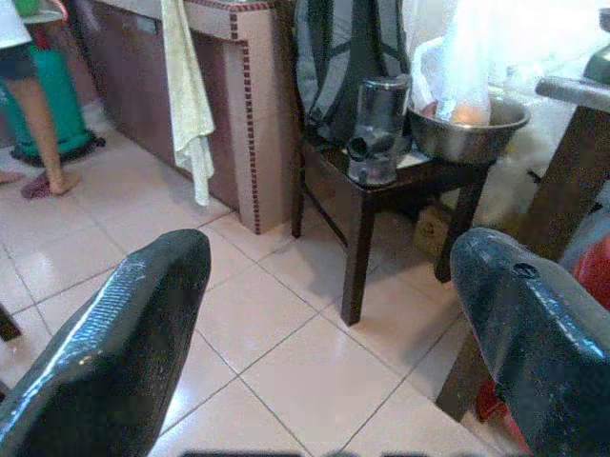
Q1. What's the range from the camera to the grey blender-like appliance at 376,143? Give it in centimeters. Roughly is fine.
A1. 74 cm.

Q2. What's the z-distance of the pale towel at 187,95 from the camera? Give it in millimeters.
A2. 1081 mm.

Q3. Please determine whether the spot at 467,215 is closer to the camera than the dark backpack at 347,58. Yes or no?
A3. No.

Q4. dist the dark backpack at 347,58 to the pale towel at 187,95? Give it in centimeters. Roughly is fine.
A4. 47 cm.

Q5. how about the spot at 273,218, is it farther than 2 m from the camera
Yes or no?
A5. No.

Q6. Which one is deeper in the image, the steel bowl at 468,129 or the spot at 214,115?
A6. The spot at 214,115.

